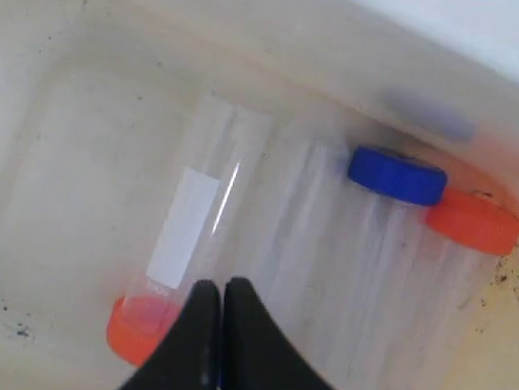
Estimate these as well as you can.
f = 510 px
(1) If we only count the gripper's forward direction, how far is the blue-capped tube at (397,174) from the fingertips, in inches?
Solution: Approximately 2.8 in.
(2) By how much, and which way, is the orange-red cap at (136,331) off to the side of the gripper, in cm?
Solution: Probably 3.2 cm left.
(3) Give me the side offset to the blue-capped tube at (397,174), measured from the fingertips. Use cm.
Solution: Around 6.3 cm right.
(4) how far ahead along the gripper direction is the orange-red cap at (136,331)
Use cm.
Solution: About 6.0 cm.
